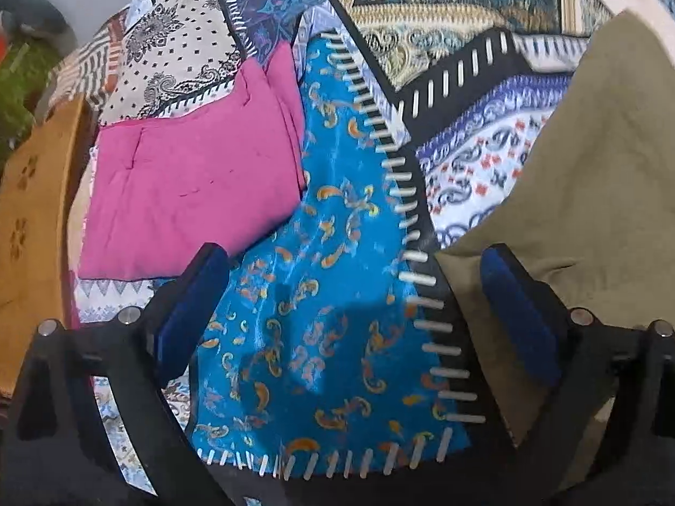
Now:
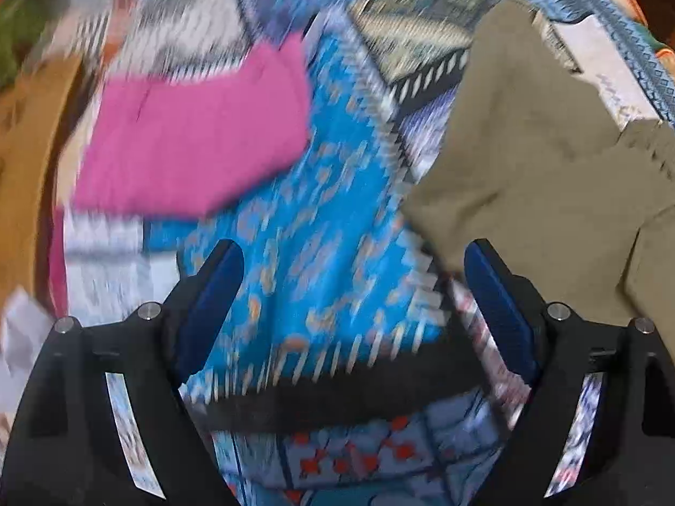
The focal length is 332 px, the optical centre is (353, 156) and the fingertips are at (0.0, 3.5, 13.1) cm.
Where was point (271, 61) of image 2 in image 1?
[256, 81]
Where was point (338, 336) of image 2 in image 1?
[349, 442]
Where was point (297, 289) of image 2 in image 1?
[302, 380]
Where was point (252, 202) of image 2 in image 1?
[252, 263]
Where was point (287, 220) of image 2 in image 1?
[289, 287]
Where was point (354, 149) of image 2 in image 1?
[361, 190]
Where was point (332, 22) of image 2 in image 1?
[320, 20]
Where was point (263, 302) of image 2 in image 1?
[270, 387]
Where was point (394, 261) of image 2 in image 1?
[413, 356]
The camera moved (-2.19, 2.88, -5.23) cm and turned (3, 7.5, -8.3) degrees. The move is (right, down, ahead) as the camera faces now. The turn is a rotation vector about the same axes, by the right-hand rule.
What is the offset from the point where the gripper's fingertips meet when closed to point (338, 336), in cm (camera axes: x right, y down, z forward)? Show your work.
Same point in image 1: (349, 442)
Lens distortion: too large to triangulate
Depth ≈ 13.8 cm
Right of the camera ≈ -0.7 cm
Down from the camera ≈ 8.4 cm
From the fingertips = (right, down, depth) - fingertips = (-0.7, 8.4, 13.8) - (0.0, 3.5, 13.1) = (-0.7, 4.9, 0.7) cm
Would closing now pinch that exact spot? no
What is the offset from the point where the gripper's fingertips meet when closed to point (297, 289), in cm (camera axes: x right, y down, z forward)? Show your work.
Same point in image 1: (302, 380)
Lens distortion: too large to triangulate
Depth ≈ 16.1 cm
Right of the camera ≈ -3.0 cm
Down from the camera ≈ 6.9 cm
From the fingertips = (right, down, depth) - fingertips = (-3.0, 6.9, 16.1) - (0.0, 3.5, 13.1) = (-3.0, 3.4, 3.0) cm
Would closing now pinch that exact spot? no
